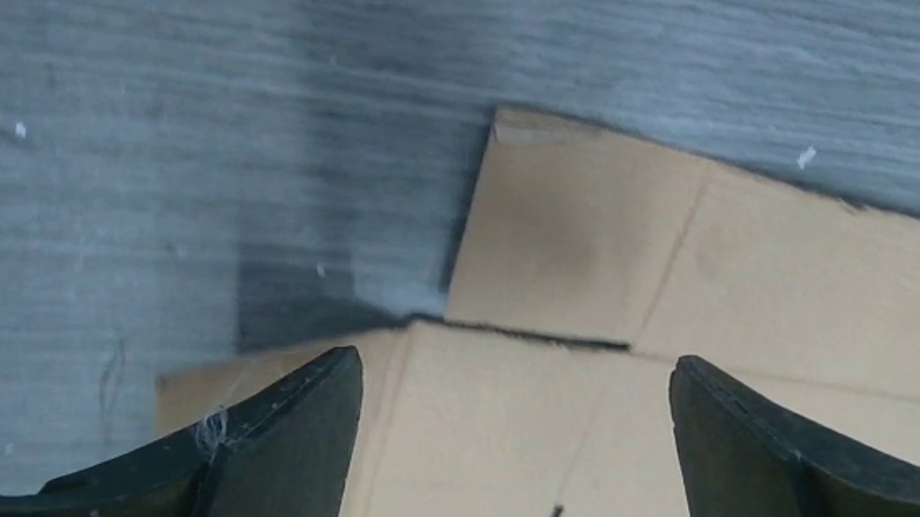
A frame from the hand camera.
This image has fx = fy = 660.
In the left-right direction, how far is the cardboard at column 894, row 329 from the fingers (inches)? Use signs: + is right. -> 4.9
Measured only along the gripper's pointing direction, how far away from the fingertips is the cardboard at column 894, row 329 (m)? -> 0.041
